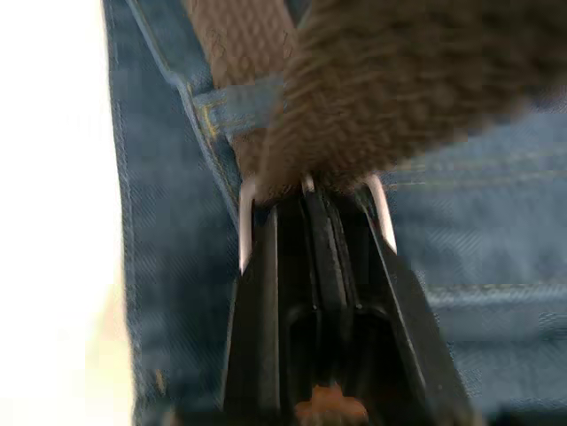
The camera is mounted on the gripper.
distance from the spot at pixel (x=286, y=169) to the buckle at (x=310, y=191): 9 millimetres
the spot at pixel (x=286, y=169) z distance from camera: 85 millimetres
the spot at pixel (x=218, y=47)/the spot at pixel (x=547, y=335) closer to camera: the spot at pixel (x=547, y=335)
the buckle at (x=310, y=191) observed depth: 81 millimetres
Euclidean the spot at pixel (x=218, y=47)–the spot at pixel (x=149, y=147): 42 millimetres
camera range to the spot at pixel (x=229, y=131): 111 millimetres
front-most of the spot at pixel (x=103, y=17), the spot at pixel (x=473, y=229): the spot at pixel (x=473, y=229)
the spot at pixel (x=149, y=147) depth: 123 millimetres
